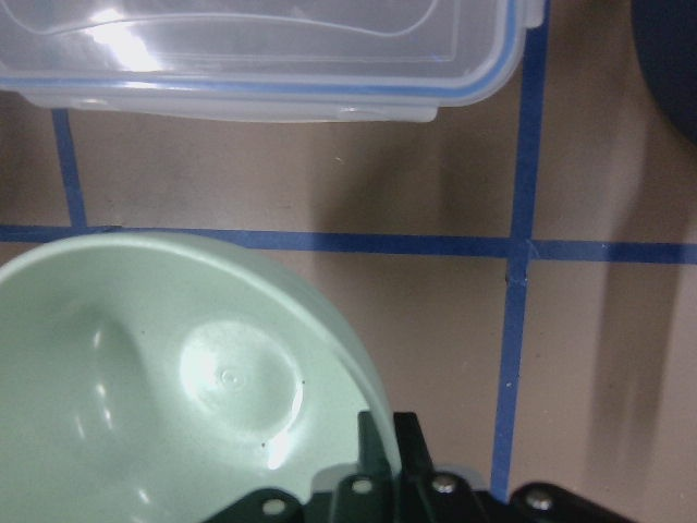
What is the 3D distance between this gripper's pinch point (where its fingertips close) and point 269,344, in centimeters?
5.6

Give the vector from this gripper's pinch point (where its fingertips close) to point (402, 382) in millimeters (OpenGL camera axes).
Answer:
(16, -8, -116)

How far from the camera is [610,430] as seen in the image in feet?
0.873

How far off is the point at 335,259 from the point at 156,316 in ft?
0.348

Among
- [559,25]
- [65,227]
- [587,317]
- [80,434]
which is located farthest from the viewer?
[65,227]

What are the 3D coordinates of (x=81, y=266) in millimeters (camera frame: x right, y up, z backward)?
(-79, -1, -148)

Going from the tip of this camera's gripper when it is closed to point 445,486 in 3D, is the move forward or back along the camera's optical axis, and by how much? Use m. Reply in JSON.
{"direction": "back", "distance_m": 0.048}

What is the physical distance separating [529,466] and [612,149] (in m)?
0.172

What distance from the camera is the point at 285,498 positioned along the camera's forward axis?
10.8cm

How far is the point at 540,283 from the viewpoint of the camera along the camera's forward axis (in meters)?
0.251

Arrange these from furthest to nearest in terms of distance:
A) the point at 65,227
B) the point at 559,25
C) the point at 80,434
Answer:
1. the point at 65,227
2. the point at 559,25
3. the point at 80,434

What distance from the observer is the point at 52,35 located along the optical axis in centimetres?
18.5

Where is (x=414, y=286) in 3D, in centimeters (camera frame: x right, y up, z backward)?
(3.3, -1.3, -26.1)

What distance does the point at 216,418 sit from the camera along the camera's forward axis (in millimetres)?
195

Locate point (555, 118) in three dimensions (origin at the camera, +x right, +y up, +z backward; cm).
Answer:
(9.3, 6.5, -23.0)

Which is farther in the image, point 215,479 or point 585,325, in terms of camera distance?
point 585,325

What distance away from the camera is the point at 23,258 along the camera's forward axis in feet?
0.435

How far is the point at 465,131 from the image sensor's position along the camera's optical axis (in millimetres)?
238

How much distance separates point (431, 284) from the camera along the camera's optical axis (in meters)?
0.259

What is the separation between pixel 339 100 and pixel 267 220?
106 millimetres

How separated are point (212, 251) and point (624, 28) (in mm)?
198

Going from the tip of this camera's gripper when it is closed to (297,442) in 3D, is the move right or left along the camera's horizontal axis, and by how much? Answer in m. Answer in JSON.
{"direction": "left", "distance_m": 0.032}

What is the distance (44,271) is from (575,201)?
217 millimetres

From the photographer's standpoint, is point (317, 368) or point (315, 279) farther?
point (315, 279)

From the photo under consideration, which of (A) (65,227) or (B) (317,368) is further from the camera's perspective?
(A) (65,227)

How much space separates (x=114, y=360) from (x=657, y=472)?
27.3 centimetres

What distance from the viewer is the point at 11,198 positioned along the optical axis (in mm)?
284
